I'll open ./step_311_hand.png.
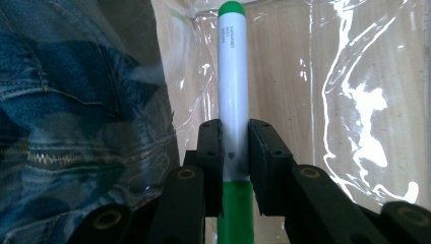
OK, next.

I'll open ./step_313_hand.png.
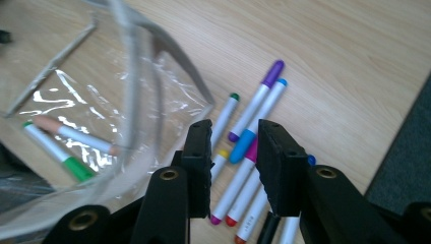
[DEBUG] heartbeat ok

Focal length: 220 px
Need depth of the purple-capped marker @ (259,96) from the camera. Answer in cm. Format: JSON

{"value_cm": 30.0}

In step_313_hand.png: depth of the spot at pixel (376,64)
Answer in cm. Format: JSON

{"value_cm": 31.6}

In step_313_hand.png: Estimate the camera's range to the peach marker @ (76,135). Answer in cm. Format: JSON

{"value_cm": 30.5}

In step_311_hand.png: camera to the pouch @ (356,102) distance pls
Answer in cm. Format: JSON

{"value_cm": 19.4}

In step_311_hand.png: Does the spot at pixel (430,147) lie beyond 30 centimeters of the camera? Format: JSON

{"value": false}

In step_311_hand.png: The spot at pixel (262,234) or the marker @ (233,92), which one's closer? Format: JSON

{"value": "marker @ (233,92)"}

